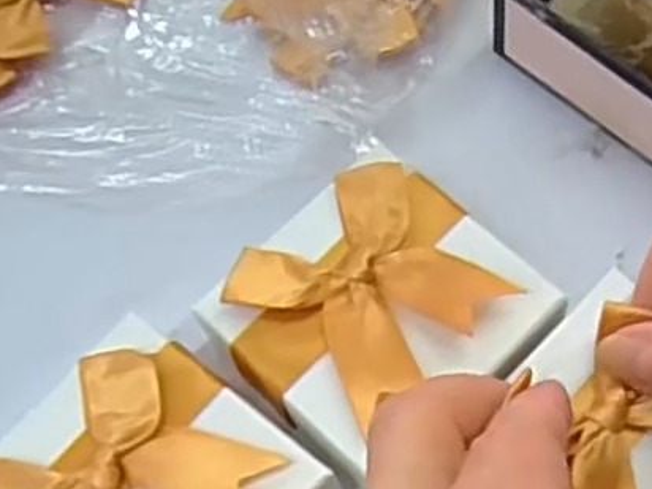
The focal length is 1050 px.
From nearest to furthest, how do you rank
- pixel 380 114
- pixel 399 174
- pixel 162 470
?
pixel 162 470 < pixel 399 174 < pixel 380 114

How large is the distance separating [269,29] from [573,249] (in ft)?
0.391

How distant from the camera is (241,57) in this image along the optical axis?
338 millimetres

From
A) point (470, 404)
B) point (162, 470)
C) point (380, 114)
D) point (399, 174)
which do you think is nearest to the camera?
point (470, 404)

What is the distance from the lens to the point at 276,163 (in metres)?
0.322

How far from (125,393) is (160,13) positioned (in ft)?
0.452

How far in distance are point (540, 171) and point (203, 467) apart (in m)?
0.132

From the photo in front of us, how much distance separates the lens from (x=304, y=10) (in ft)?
1.101

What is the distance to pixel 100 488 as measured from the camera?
25.4cm

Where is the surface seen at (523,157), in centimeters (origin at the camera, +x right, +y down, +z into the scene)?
(5.9, -2.6, 31.2)

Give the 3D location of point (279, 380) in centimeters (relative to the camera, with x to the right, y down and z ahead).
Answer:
(-1.2, 3.5, 26.8)

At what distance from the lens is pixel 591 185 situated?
0.304m

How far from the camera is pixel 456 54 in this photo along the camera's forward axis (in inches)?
12.77

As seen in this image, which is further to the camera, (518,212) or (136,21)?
(136,21)

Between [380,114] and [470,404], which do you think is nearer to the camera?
[470,404]

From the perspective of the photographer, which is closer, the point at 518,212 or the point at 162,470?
the point at 162,470

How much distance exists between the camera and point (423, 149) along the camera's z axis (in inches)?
12.43

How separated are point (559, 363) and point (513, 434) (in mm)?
59

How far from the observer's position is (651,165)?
0.300m

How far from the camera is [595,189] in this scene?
303 millimetres

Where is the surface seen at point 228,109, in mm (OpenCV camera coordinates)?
(-29, -41, 332)

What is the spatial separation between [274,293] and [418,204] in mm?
45

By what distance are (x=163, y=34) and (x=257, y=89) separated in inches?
1.44
